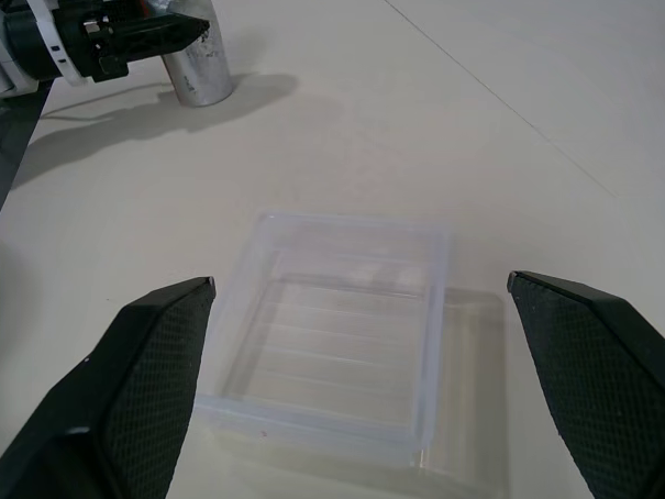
1. Looking from the camera, how much further away is the point at (399, 173) than the point at (449, 385), in centimetres? Answer in JSON.
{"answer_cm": 10.5}
2. Under 60 cm from the camera, the point at (245, 303)? Answer in JSON.
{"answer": true}
3. Tell me the distance between the camera and the point at (297, 488). Use centimetres. Answer in JSON.
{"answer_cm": 18.3}
4. What's the depth of the point at (147, 158) in this frame, in centimetres? Answer in JSON.
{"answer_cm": 35.6}
5. If I'm looking through this camera, how far away is the point at (535, 145), in centimetres? Answer in JSON.
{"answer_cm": 32.0}
6. Along the viewing direction, how far away is the point at (475, 302), in centimetres? Answer in JSON.
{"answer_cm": 23.4}
